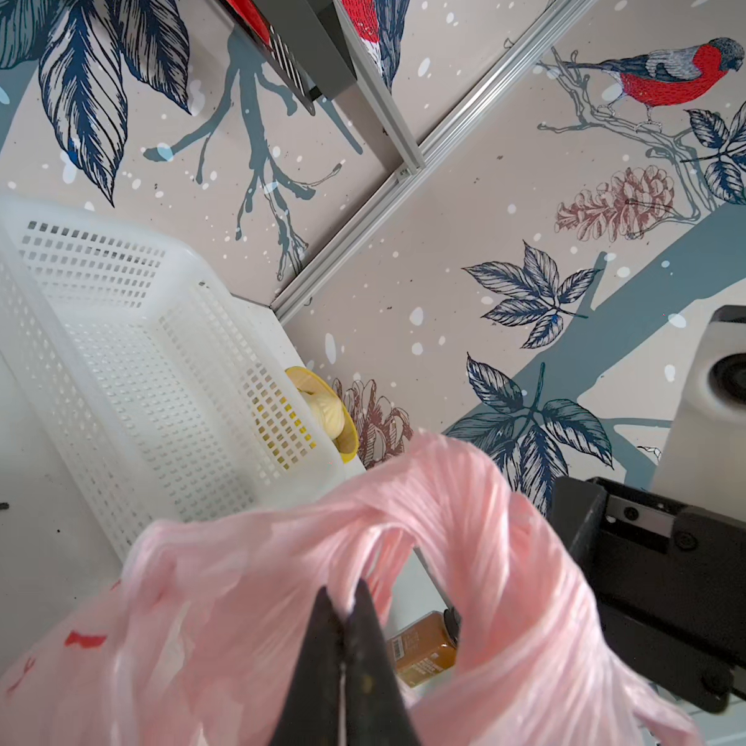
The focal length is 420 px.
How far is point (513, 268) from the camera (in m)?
0.764
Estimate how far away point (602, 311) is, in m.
0.693
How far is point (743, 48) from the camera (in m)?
0.630
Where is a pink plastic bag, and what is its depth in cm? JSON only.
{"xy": [546, 695], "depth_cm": 8.5}
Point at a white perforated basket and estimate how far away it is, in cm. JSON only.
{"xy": [173, 413], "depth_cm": 47.6}
